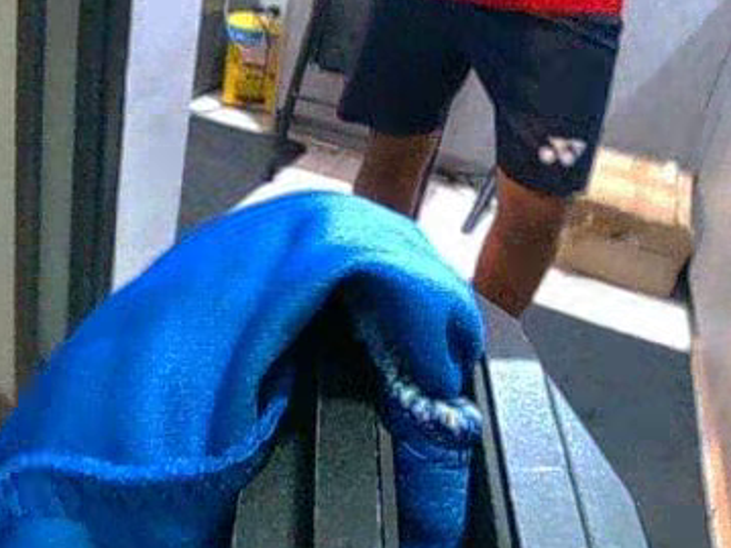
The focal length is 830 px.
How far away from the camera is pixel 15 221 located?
989 millimetres

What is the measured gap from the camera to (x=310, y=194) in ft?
0.289

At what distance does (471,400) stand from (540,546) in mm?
17

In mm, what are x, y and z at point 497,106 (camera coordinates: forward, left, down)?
(1109, -178, -226)

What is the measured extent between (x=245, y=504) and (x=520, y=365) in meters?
0.033

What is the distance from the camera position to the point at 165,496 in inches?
2.94

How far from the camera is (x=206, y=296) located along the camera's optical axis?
0.262 ft

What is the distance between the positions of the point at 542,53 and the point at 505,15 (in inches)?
2.70

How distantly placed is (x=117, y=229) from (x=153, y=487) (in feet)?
3.714

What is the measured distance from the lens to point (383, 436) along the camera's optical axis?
0.078 metres

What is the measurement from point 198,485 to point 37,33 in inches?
36.71

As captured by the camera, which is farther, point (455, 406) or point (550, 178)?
point (550, 178)

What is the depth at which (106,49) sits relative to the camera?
3.251ft

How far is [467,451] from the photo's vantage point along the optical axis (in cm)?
8.0

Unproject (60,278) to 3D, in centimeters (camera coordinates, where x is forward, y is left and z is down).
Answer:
(110.4, 42.0, 0.7)

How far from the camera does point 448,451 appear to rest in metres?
0.079

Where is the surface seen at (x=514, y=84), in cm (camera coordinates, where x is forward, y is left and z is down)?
(106.7, -19.3, -24.7)

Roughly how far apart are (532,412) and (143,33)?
1064mm

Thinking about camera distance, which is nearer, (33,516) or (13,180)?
(33,516)

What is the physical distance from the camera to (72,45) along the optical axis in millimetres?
966

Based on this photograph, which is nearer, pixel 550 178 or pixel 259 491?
pixel 259 491
